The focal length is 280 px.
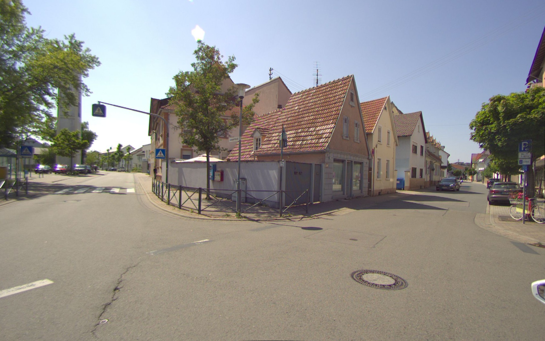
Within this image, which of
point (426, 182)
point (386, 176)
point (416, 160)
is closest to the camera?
point (386, 176)

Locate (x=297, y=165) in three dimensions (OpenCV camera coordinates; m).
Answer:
(1.11, -0.34, 13.40)

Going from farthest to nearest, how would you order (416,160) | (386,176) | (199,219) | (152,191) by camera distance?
1. (416,160)
2. (386,176)
3. (152,191)
4. (199,219)

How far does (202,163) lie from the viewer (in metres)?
17.6

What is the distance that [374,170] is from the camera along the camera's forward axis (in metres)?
22.4

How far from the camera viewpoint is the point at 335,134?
1631cm

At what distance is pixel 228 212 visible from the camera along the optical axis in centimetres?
1028

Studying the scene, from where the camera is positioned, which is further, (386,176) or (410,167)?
(410,167)

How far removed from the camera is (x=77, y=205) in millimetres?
11200

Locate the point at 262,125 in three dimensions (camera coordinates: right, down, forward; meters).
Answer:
(-1.00, -3.83, 23.71)

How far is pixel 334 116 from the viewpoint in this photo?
16.2 m

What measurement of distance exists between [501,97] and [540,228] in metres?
5.55

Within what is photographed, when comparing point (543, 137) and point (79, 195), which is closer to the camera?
point (543, 137)

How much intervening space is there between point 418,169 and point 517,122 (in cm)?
2893

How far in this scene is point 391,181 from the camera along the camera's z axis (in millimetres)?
25715

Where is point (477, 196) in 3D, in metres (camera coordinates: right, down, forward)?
(15.83, 1.81, 21.82)

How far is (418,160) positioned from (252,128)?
2465 cm

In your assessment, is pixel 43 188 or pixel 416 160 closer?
pixel 43 188

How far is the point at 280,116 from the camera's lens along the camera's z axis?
20927 millimetres

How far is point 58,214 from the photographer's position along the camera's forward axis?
9.16 m

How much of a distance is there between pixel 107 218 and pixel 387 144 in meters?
22.1

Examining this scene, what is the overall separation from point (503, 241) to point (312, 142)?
10.3 metres

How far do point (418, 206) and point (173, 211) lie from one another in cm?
1163
